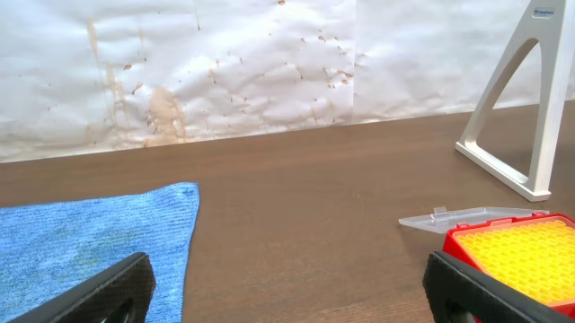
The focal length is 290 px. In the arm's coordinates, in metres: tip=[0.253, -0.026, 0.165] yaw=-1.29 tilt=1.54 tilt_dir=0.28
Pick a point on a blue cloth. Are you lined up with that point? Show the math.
Blue cloth: at (65, 239)
Spot straight below the gripper: below the picture
Error right in the picture: about -0.291 m
Error up in the picture: about 0.186 m
Picture right, in the arm's axes = (cos(yaw), sin(yaw)) = (cos(-1.29), sin(-1.29)) = (0.277, -0.961)
Picture up, in the arm's axes = (-sin(yaw), cos(yaw)) = (0.961, 0.277)
Move = error right * picture right + error up * picture up = -0.291 * (0.277, -0.961) + 0.186 * (0.961, 0.277) = (0.098, 0.331) m
New position = tip + move = (0.253, -0.026) + (0.098, 0.331) = (0.351, 0.305) m
Length of the move = sqrt(0.098^2 + 0.331^2) = 0.345 m
Lined up (within 0.02 m)? 0.345 >= 0.02, so no
